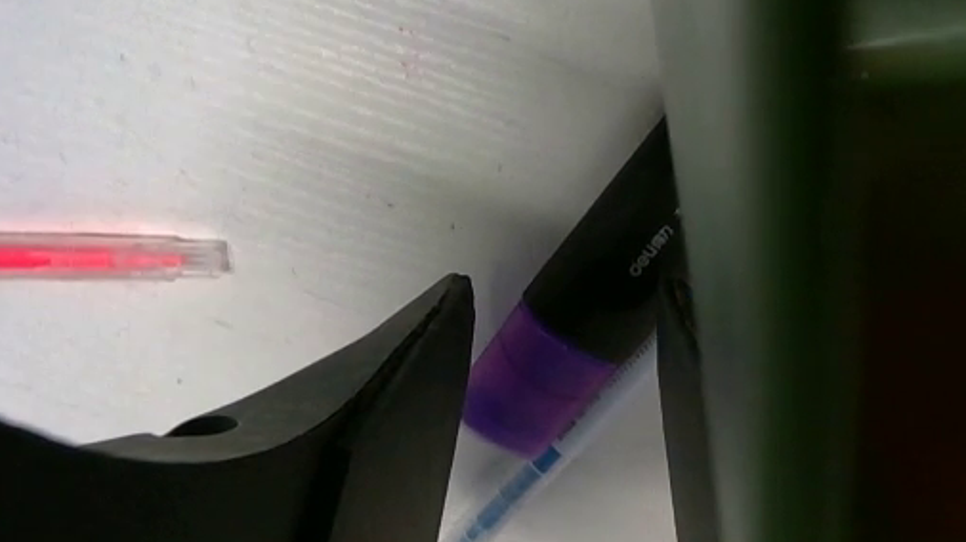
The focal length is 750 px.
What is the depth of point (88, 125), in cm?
15.5
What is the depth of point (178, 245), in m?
0.164
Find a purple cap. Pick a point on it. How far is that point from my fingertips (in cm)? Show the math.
Where the fingertips would meet: pixel (562, 293), depth ~ 14.9 cm
Purple cap: pixel (531, 380), depth ~ 16.3 cm
Ahead = object depth - fingertip depth = 16.3 - 14.9 = 1.4 cm
Right of the fingertips ~ -0.7 cm
Down from the fingertips ~ 2.1 cm
Straight-line distance = sqrt(ahead**2 + right**2 + down**2) = sqrt(1.4**2 + (-0.7)**2 + 2.1**2) = 2.6 cm
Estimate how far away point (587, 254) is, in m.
0.155
